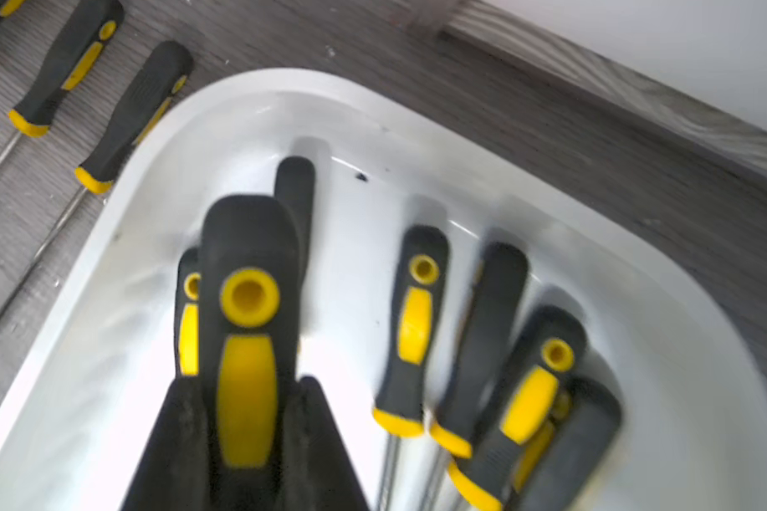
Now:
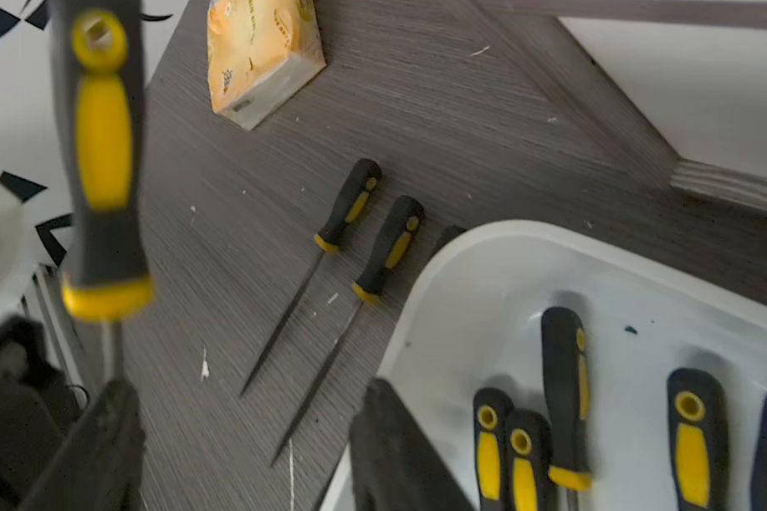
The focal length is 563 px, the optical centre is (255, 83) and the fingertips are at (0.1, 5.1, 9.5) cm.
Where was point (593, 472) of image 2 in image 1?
[304, 329]
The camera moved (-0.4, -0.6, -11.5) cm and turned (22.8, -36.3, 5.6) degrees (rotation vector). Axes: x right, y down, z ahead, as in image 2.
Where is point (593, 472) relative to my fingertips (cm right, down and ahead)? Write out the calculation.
Same point in image 1: (304, 329)
Lens distortion: small
Without the rotation = (304, 329) rotated by (-22.8, 36.3, -5.6) degrees = (967, 867)
Disparity in y = 867 − 472 = 395 px
Pixels from centre = 867 − 83 = 784 px
Depth = (focal length × move down − pixels from centre × move ahead) ÷ disparity = (563 × (-0.6) − 784 × (-11.5)) ÷ 395 = (-337.8 − (-9016)) ÷ 395 = 8678.2 ÷ 395 = 22.0 cm
Right of the camera ≈ 13.3 cm
Down from the camera ≈ 14.2 cm
From the fingertips = (right, down, depth) − fingertips = (13.3, 14.2, 22.0) − (0.1, 5.1, 9.5) = (13.2, 9.1, 12.5) cm
Would closing now pinch that exact spot? no
